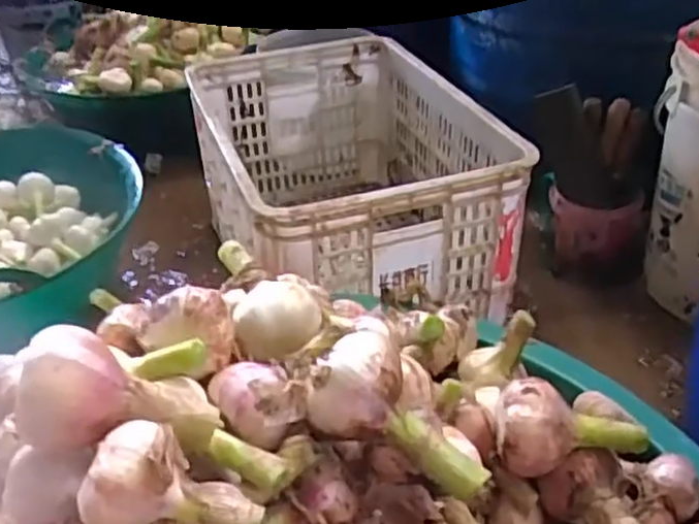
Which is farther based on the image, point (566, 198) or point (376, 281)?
point (566, 198)

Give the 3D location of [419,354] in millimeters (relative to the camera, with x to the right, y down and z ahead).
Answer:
(62, 81, 641)

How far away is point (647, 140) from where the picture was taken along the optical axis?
1.144 metres

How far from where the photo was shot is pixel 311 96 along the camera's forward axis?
1.339 m

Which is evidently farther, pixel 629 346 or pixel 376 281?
pixel 629 346

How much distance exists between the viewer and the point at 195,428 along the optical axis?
0.384 metres

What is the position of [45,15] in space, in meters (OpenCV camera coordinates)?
(-0.773, -0.627, 1.844)

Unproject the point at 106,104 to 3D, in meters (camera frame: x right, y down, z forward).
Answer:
(-0.497, -0.323, 1.485)

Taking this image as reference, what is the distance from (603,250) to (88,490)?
3.408 feet

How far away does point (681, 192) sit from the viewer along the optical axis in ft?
3.412

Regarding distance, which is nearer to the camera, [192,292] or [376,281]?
[192,292]

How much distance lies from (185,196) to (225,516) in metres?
1.178

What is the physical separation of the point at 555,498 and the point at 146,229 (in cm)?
106.6

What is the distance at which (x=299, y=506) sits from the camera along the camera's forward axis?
1.378 ft

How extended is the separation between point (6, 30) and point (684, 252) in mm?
1785

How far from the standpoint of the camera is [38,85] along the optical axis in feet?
5.220

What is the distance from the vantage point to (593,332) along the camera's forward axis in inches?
43.95

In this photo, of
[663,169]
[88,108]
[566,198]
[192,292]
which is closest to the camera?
[192,292]

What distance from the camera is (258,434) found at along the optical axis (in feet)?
1.339

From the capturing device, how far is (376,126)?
141.4 cm

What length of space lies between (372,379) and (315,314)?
110mm

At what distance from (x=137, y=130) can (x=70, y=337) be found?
124.7 cm

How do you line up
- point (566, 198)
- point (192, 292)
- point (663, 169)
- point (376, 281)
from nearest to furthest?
point (192, 292) < point (376, 281) < point (663, 169) < point (566, 198)
